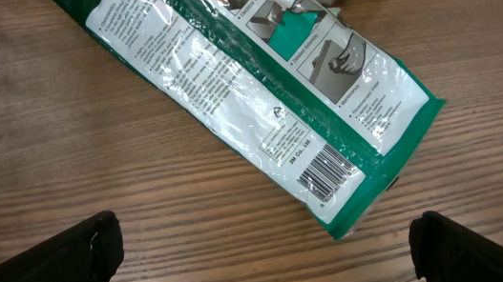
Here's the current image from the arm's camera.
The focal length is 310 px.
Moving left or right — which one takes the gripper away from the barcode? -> left
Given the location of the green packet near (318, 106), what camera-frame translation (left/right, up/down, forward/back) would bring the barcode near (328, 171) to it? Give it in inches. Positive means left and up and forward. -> 0.4, 1.9, -0.3
